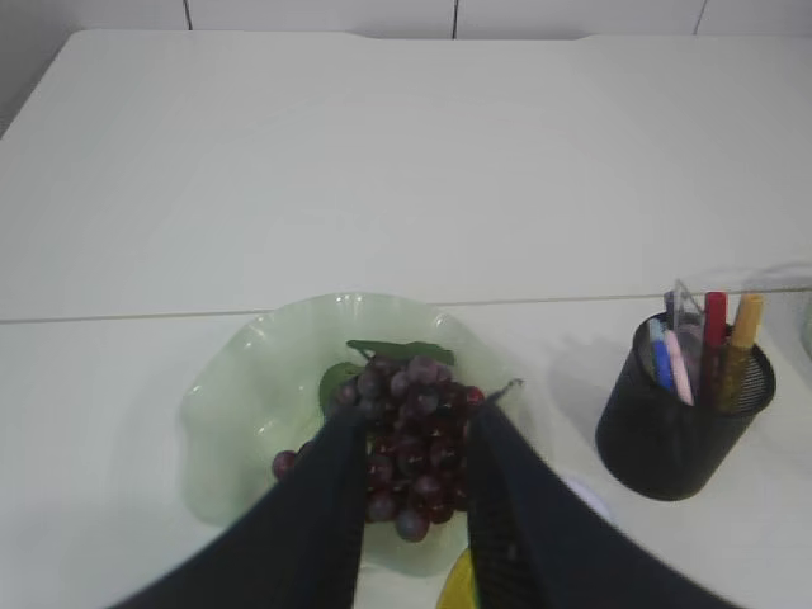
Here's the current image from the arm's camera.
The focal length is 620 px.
Are the gripper fingertips closer than 200 millimetres to the gold glue pen at pixel (x=749, y=316)? Answer: no
